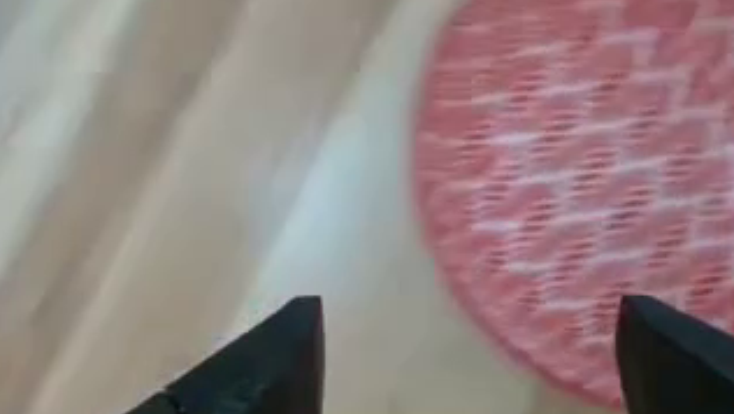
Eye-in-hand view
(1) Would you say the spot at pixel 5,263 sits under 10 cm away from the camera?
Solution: no
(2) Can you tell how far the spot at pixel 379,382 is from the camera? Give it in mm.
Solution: 231 mm
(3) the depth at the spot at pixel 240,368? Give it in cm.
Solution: 8.1 cm
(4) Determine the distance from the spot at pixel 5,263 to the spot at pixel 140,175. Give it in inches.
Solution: 2.0 in
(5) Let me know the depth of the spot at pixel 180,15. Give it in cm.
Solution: 25.0 cm
